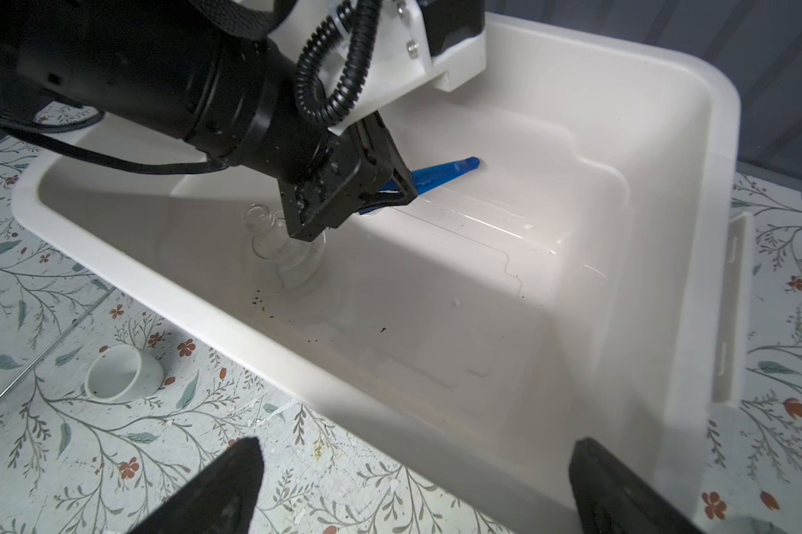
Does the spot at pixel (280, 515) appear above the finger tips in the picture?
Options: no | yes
no
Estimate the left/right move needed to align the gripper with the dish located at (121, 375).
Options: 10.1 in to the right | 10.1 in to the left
10.1 in to the left
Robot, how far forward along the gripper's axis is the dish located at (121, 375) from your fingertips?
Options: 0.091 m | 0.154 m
0.154 m
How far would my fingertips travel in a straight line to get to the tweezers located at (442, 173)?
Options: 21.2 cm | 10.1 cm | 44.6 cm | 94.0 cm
21.2 cm
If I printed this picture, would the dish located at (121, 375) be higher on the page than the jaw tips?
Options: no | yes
yes
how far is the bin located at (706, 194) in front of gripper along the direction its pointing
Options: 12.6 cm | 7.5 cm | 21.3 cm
7.5 cm
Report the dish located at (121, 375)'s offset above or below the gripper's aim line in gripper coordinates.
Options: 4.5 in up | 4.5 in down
4.5 in down
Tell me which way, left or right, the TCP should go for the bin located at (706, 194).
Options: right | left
right
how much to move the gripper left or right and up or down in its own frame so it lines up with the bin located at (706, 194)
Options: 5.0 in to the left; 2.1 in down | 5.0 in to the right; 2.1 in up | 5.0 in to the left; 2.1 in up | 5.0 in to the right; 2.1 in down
5.0 in to the right; 2.1 in up
